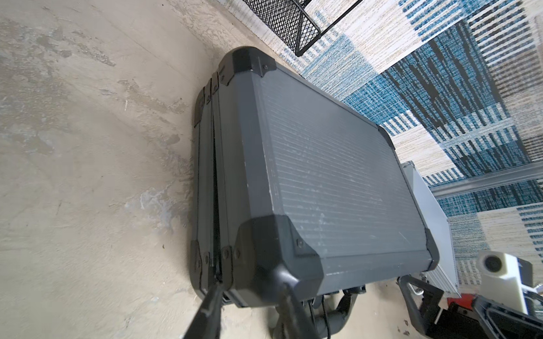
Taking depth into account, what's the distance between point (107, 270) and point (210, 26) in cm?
33
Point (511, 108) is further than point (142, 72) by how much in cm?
30
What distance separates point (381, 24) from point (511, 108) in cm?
37
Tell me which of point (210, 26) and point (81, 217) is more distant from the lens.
point (210, 26)
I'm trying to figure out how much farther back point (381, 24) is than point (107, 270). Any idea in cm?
25
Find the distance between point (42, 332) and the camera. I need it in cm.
13
